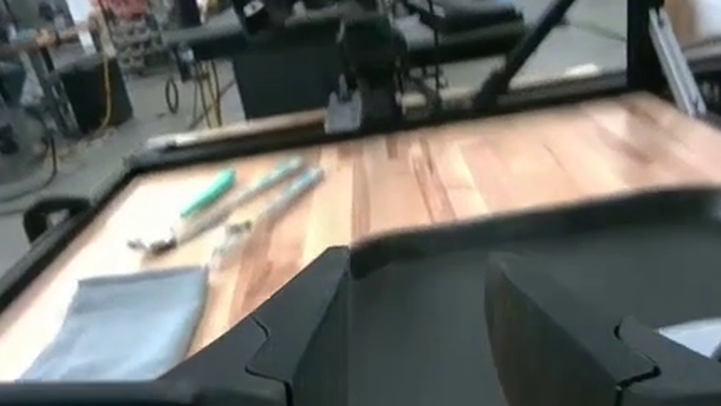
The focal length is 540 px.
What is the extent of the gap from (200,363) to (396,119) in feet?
2.29

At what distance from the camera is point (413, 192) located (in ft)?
1.88

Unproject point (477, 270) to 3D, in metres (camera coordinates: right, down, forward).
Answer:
(0.090, 0.052, 0.422)

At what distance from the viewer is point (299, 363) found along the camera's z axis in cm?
6.3

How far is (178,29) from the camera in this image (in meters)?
1.13

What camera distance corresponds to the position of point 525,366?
0.277ft

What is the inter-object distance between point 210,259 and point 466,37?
69.0 centimetres

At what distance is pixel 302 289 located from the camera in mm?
84

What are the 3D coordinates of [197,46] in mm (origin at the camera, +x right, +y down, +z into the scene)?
(-339, -325, 1113)

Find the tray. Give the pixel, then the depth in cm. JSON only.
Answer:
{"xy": [584, 264], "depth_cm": 40.1}

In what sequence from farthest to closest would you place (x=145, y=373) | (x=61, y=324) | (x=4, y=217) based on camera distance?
(x=4, y=217) > (x=61, y=324) > (x=145, y=373)

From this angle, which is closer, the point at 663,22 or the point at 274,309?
the point at 274,309

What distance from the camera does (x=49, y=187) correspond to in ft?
10.89

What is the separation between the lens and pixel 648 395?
55mm

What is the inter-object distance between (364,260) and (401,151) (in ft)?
0.87

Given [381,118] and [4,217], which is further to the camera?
[4,217]

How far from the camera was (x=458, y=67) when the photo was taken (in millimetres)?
1020

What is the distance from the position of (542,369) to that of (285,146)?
705 mm
